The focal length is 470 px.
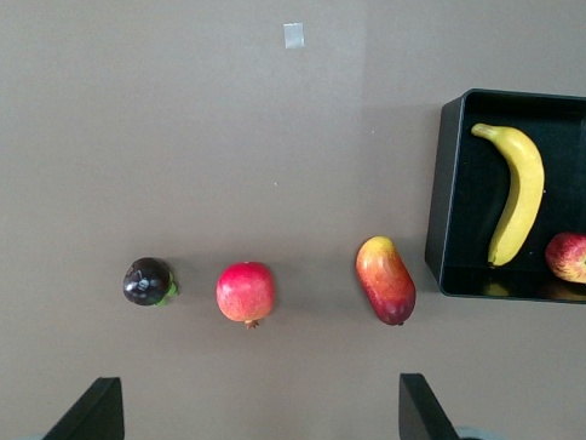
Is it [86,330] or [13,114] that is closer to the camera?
[13,114]

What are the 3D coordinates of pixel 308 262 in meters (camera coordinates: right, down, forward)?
(0.021, 0.058, 0.652)

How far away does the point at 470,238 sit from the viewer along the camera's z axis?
64.6cm

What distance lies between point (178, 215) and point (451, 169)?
35.6cm

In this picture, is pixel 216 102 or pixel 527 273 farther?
pixel 527 273

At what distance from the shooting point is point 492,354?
682 millimetres

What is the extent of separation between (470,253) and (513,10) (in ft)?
1.06

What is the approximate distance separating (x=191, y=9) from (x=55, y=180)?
29.1cm

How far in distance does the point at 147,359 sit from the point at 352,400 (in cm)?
30.6

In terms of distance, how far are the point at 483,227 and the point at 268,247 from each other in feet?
0.98

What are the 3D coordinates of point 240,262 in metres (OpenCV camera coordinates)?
(-0.073, 0.058, 0.652)

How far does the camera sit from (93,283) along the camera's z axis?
2.158 ft

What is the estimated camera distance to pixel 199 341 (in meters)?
0.68

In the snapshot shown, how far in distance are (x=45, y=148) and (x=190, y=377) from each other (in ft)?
1.24

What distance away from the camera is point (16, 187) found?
24.84 inches

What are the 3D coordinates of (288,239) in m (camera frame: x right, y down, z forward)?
(-0.006, 0.026, 0.646)

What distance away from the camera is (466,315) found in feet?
2.20

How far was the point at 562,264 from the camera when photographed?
0.60m

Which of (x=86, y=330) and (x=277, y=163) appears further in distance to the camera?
(x=86, y=330)

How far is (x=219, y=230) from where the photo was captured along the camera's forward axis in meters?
0.64

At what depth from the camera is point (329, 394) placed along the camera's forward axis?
69.3 centimetres
